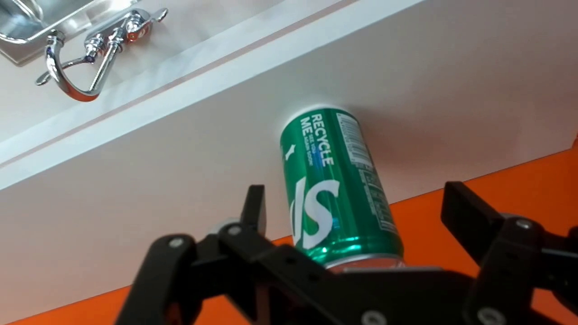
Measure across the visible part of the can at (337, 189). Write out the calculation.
Actual size ≈ 5.2 cm
Endpoints: (287, 196), (381, 184)
Size in the image = sqrt((381 - 287)^2 + (196 - 184)^2) = 95 px
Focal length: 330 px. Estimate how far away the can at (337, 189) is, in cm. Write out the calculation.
Distance = focal length * actual size / size in the image = 330 * 5.2 / 95 = 18.1 cm
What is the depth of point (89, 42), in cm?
66.3
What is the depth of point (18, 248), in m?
0.30
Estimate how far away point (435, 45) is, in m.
0.19
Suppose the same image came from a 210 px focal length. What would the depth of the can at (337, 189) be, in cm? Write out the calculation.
Distance = focal length * actual size / size in the image = 210 * 5.2 / 95 = 11.5 cm
